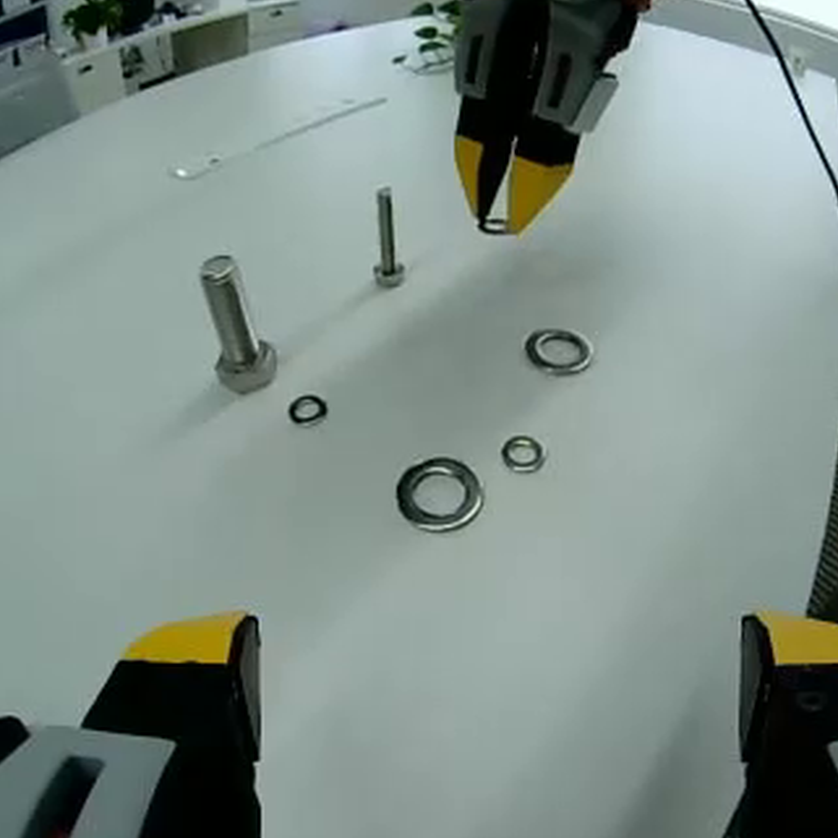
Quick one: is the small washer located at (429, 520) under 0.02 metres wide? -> No
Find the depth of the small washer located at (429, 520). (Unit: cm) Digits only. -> 21.6
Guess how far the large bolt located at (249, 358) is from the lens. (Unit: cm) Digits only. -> 26.0
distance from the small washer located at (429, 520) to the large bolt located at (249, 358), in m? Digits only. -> 0.124
